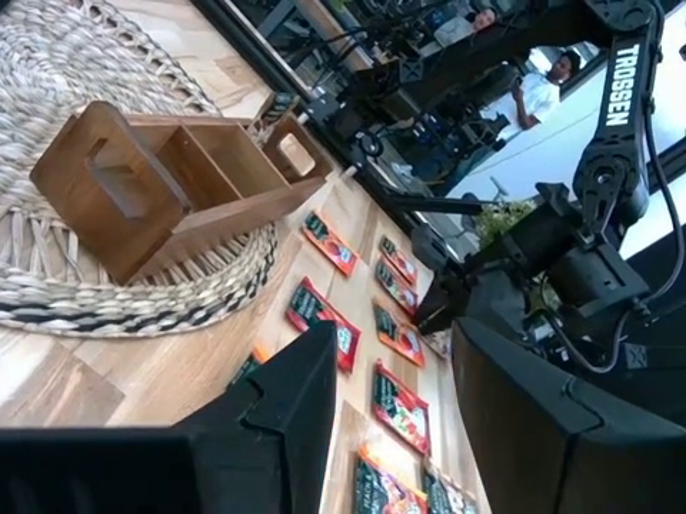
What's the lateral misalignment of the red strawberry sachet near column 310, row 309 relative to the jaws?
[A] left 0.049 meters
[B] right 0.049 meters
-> A
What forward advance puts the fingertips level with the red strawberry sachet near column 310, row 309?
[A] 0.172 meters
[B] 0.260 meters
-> B
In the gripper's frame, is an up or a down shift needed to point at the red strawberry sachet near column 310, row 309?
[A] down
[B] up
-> A
